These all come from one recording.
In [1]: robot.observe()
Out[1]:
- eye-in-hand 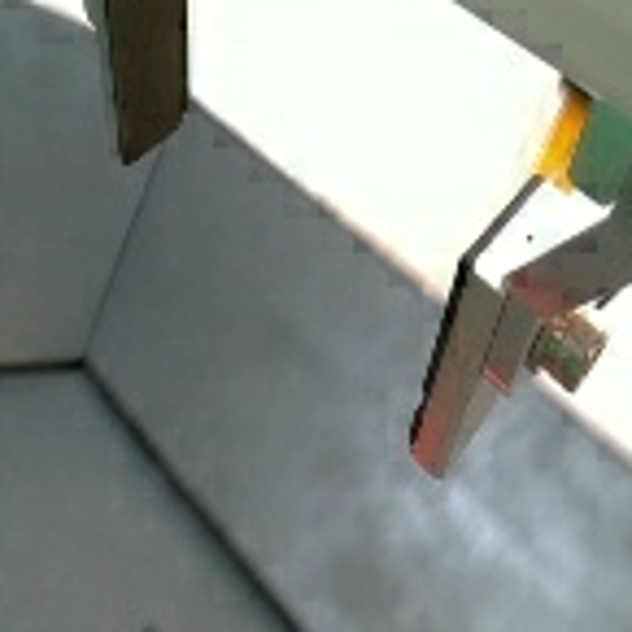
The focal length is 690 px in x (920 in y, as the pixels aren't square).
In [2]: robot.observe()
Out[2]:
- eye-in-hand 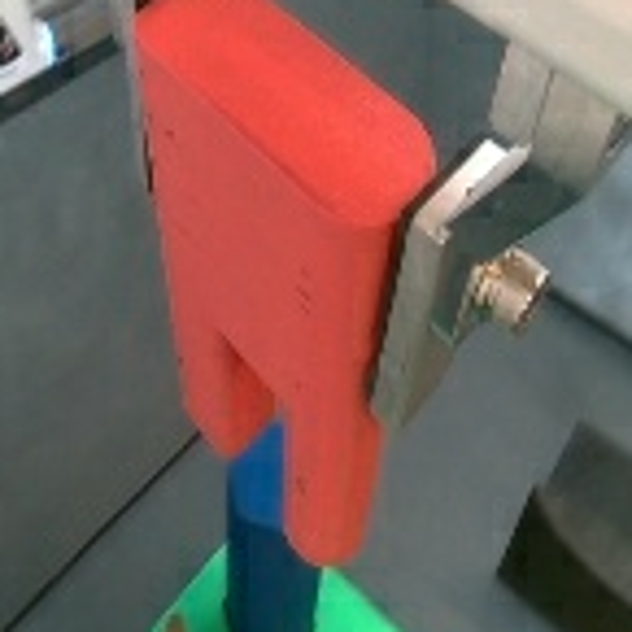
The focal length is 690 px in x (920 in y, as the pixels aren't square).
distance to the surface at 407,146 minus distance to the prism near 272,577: -0.195 m.
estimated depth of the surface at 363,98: 0.127 m.
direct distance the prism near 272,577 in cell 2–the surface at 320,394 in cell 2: 0.193 m.
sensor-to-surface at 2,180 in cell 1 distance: 0.456 m.
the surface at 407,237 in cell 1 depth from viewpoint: 0.602 m.
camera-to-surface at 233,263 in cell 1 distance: 0.527 m.
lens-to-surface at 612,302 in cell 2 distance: 0.610 m.
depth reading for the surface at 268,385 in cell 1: 0.476 m.
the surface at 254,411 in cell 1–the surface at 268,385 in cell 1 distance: 0.018 m.
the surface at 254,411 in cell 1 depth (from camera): 0.467 m.
